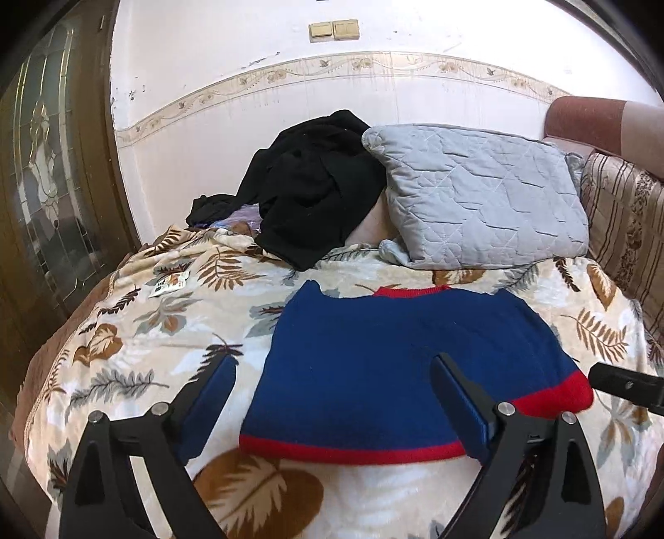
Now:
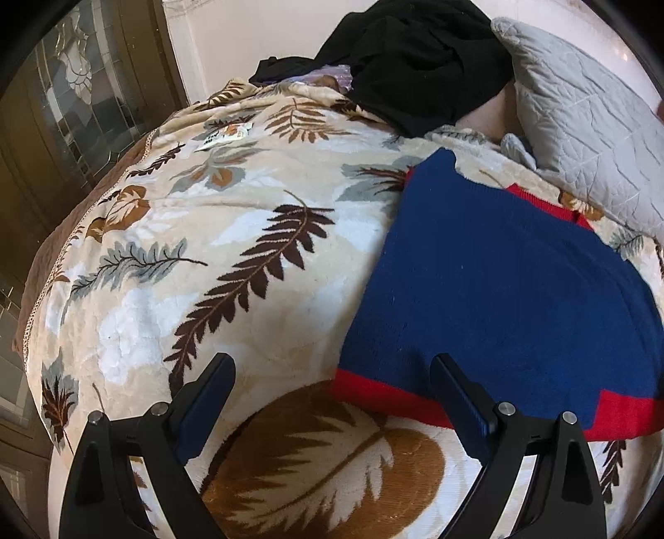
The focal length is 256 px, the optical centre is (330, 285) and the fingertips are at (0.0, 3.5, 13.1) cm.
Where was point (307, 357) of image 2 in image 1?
[230, 435]
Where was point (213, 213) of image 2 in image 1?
[168, 352]
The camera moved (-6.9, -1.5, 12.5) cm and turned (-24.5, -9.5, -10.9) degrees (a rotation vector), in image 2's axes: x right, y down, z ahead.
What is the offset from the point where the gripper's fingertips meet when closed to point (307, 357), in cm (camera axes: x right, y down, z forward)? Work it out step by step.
Match in image 1: (230, 435)
Lens distortion: too large to triangulate
Estimated depth ≈ 15.9 cm
Right of the camera = (x - centre x) × depth / focal length = (307 - 330) × 15.9 / 256 = -1.4 cm
Down from the camera = (y - centre y) × depth / focal length = (357 - 285) × 15.9 / 256 = 4.5 cm
From the fingertips = (right, down, depth) - fingertips = (-1.4, 4.5, 15.9) - (0.0, 3.5, 13.1) = (-1.4, 1.0, 2.8) cm
Is that point where the fingertips would close? no
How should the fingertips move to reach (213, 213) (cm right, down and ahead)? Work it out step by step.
Match in image 1: (168, 352)
Lens distortion: too large to triangulate
Estimated depth ≈ 24.8 cm
Right of the camera ≈ -12.7 cm
Down from the camera ≈ -7.8 cm
From the fingertips = (right, down, depth) - fingertips = (-12.7, -7.8, 24.8) - (0.0, 3.5, 13.1) = (-12.7, -11.3, 11.7) cm
Is that point where the fingertips would close? no
